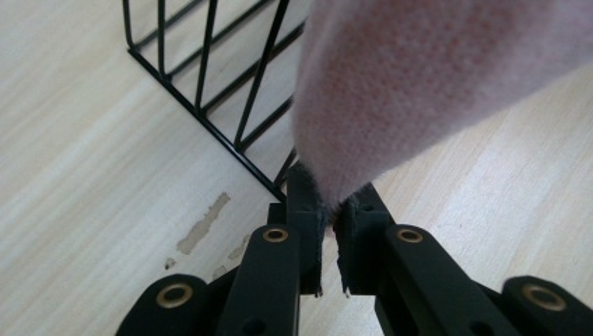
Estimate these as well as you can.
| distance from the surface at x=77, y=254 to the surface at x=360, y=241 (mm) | 160 |
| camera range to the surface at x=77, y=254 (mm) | 162 |
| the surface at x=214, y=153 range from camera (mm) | 178 |
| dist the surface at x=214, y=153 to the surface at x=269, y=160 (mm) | 32 |
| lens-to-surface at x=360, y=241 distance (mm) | 80 |
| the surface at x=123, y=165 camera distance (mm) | 175 |
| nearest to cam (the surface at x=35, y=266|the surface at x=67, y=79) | surface at x=35, y=266 |
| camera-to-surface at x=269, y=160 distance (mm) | 179 |
